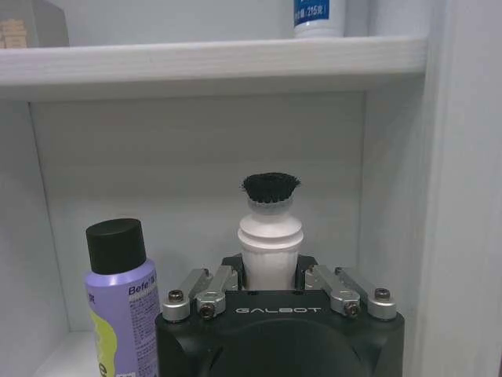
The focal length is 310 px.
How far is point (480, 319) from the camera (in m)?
0.150
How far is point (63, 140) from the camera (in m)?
0.242
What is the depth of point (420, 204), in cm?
15.1
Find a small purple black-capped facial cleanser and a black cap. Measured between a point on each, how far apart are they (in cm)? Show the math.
Small purple black-capped facial cleanser: pixel (121, 284), depth ≈ 17.8 cm
Black cap: pixel (115, 243), depth ≈ 17.9 cm
Gap in the image plane ≈ 2.4 cm
Depth gap = 17.9 - 17.8 = 0.1 cm
Total distance = √(gap in the image plane² + depth gap²) = √(2.4² + 0.1²) = 2.4 cm
